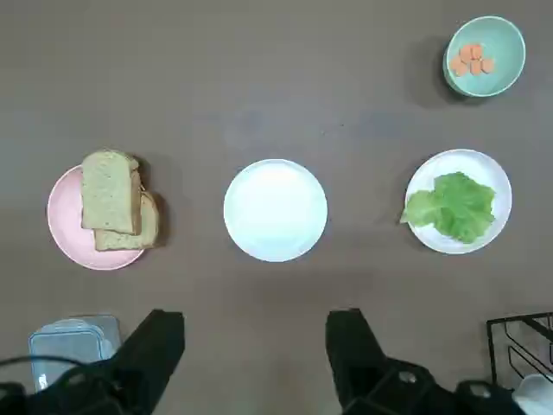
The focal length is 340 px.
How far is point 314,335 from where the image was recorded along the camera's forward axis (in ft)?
2.102

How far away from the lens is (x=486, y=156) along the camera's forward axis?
57.1 cm

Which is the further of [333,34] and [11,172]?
[11,172]

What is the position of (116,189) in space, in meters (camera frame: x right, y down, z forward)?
(-0.282, -0.037, 0.576)

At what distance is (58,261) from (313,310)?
50.4 cm

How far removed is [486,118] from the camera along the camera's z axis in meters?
0.582

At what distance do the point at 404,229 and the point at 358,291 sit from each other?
144mm

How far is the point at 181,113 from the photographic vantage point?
60.4 cm

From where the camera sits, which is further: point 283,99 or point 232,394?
point 232,394

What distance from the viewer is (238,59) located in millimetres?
589

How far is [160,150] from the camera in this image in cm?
61.3

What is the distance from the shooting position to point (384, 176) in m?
0.601

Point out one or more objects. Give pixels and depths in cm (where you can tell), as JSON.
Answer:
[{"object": "clear lidded container", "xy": [73, 341]}, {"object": "plain white plate", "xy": [274, 209], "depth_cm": 61.1}, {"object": "pink plate", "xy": [63, 235], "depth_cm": 61.6}]

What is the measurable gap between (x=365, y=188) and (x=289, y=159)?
146mm

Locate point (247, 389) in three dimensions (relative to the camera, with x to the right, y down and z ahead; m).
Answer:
(-0.063, 0.355, 0.660)

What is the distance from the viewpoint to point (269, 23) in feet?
1.903

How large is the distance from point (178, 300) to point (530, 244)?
0.663 metres
